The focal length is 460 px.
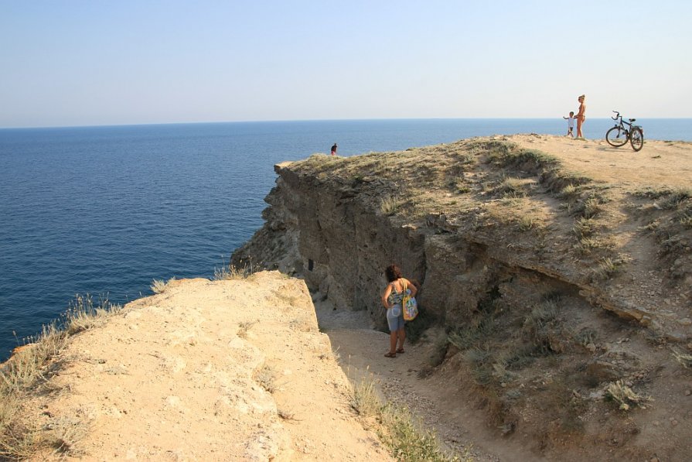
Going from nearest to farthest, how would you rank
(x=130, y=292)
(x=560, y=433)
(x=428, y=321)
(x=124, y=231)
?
(x=560, y=433) < (x=428, y=321) < (x=130, y=292) < (x=124, y=231)

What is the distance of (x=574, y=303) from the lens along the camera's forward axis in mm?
9000

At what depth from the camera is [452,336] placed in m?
10.5

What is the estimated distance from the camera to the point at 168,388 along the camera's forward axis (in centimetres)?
612

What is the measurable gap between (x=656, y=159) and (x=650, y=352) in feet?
34.9

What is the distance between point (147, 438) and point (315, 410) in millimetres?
2259

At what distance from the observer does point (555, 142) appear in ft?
64.6

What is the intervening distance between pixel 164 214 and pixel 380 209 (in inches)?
1537

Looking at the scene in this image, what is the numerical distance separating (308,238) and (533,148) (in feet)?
36.0

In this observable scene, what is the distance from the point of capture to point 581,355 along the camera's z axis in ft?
26.0

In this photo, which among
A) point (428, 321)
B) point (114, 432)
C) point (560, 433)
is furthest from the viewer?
point (428, 321)

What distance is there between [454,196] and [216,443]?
36.3ft

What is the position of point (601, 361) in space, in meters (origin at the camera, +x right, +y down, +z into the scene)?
(4.10, 2.10, 7.36)

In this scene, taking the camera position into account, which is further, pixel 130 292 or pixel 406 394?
pixel 130 292

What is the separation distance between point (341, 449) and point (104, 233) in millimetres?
42341

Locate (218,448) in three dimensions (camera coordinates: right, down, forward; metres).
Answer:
(-1.43, 2.43, 5.13)

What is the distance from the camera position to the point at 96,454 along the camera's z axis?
4797 mm

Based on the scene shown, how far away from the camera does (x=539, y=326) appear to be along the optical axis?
887 cm

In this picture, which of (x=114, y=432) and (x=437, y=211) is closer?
(x=114, y=432)

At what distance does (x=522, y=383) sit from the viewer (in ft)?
26.3

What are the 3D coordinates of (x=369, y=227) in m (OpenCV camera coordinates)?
(0.85, -0.11, 16.78)

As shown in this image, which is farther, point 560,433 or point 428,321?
point 428,321

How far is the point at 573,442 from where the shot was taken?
6781 mm
